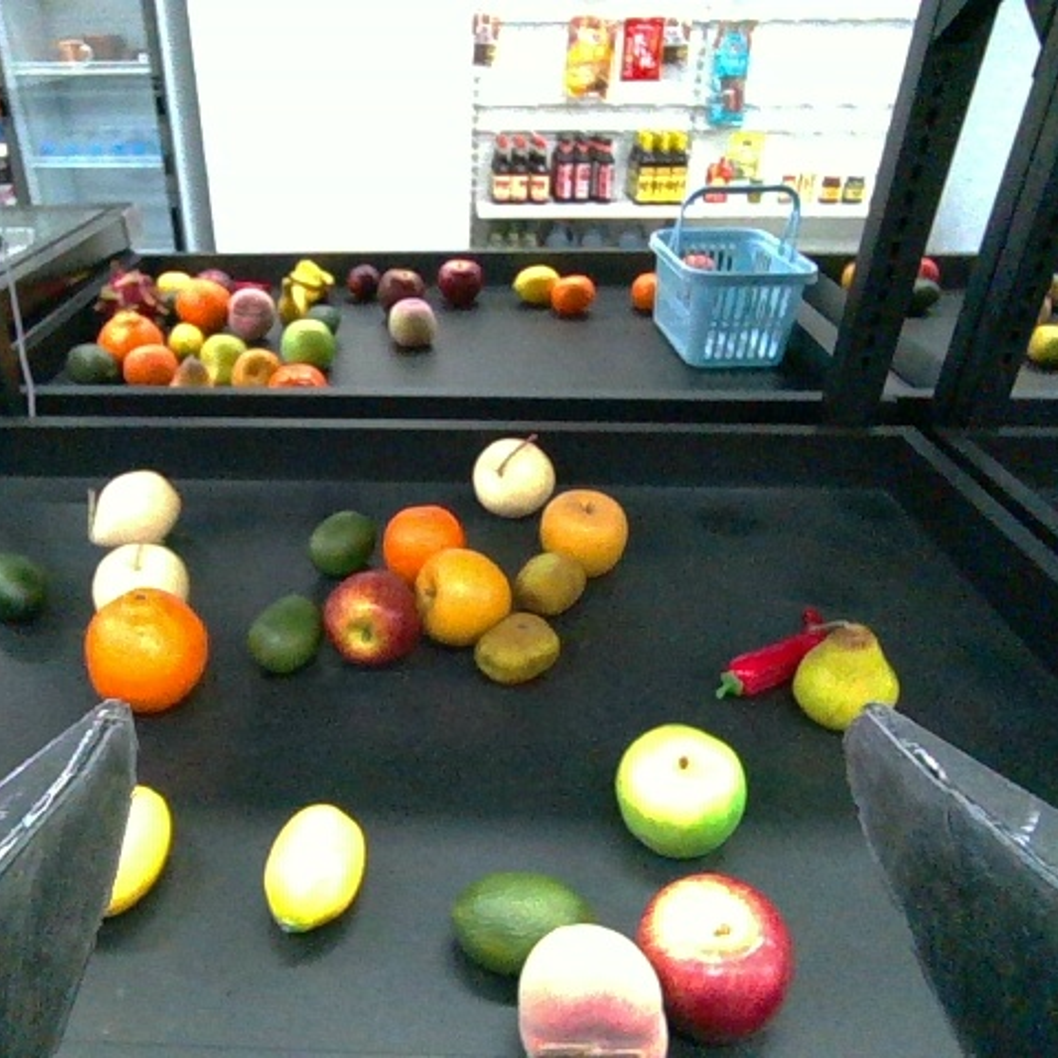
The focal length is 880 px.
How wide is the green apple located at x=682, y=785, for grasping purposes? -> 0.083 m
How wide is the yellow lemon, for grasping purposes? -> 0.061 m
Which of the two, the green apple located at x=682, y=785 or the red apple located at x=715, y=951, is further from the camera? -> the green apple
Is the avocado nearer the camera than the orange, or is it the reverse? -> the avocado
